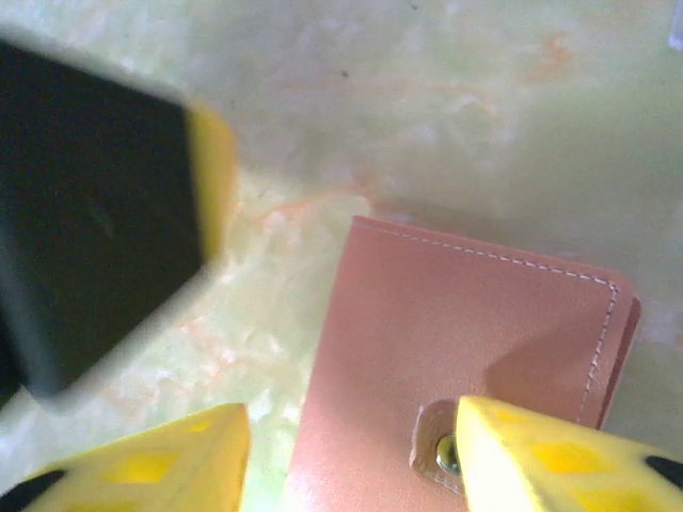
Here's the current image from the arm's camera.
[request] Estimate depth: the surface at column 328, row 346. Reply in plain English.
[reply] I'd estimate 12.8 centimeters.
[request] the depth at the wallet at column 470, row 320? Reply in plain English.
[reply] 10.7 centimeters from the camera.
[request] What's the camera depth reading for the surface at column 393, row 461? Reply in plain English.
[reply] 11.3 centimeters from the camera.
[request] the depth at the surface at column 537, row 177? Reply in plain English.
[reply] 11.3 centimeters from the camera.
